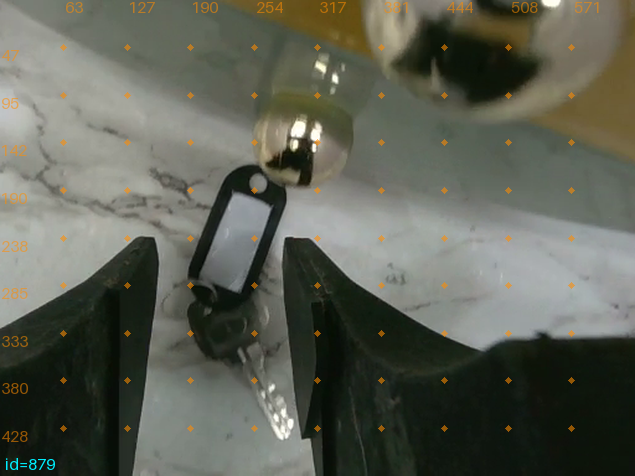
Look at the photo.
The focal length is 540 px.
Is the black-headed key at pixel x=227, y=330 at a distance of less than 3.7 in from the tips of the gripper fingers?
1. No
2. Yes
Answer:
2. Yes
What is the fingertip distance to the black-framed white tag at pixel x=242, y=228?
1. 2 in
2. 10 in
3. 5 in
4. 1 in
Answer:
4. 1 in
